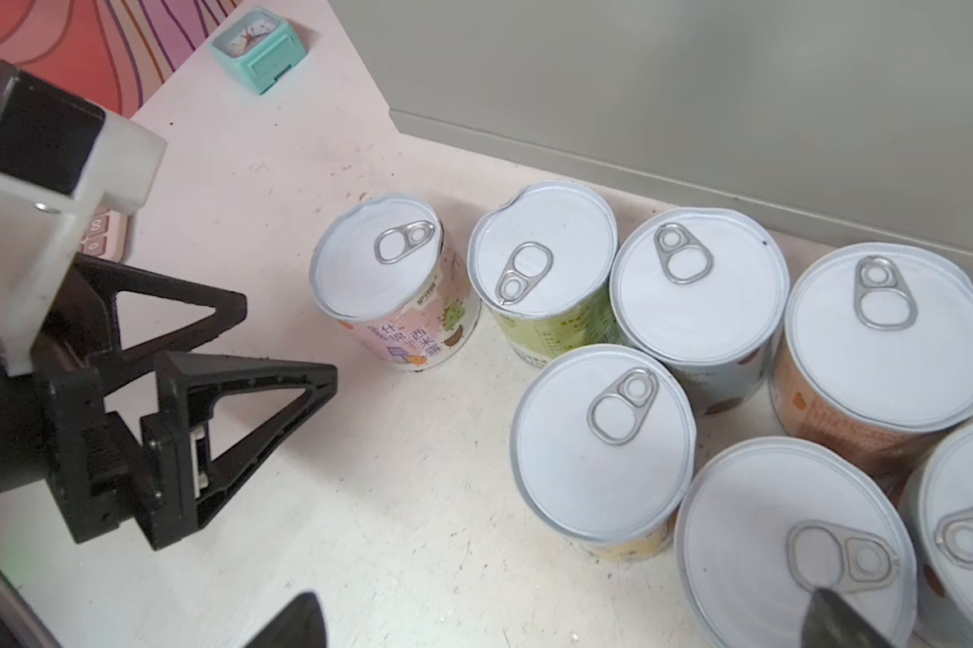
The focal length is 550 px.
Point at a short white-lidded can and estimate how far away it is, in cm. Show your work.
Pixel: (698, 282)
Edges: (649, 354), (772, 237)
Apparent span = sqrt((772 - 649)^2 + (354 - 237)^2) = 170 px
Actual span ≈ 7.2 cm
Depth = focal length * actual span / apparent span = 550 * 7.2 / 170 = 23.3 cm
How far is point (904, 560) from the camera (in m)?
0.177
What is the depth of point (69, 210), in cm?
19.0
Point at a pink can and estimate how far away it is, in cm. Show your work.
Pixel: (391, 285)
Edges: (347, 212), (440, 361)
Apparent span = sqrt((440 - 347)^2 + (361 - 212)^2) = 176 px
Actual span ≈ 9.2 cm
Depth = focal length * actual span / apparent span = 550 * 9.2 / 176 = 28.8 cm
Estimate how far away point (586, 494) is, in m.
0.211
